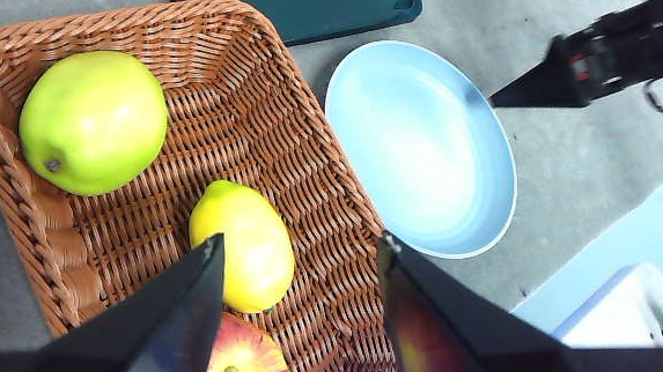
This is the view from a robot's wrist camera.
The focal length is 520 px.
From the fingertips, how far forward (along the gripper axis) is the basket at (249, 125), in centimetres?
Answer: Around 25.1 centimetres forward.
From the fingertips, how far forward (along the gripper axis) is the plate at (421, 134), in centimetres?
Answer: Around 34.8 centimetres forward.
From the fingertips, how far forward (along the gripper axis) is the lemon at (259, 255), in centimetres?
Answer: Around 13.9 centimetres forward.
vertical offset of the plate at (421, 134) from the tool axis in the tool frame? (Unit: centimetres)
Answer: For the arm to point straight at the plate at (421, 134), its up/down shift in the end effector's frame is 9.2 centimetres down.
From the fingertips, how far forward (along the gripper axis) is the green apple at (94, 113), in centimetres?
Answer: Around 14.1 centimetres forward.
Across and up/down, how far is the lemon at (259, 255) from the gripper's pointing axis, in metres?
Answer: The alignment correction needed for the lemon at (259, 255) in the gripper's own frame is 0.024 metres to the left and 0.090 metres down.
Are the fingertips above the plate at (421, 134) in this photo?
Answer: No.
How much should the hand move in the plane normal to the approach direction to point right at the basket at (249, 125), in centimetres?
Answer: You'd move 3.9 centimetres to the left and 5.0 centimetres down.
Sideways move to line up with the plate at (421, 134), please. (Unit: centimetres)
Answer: About 11.1 centimetres to the right, I think.
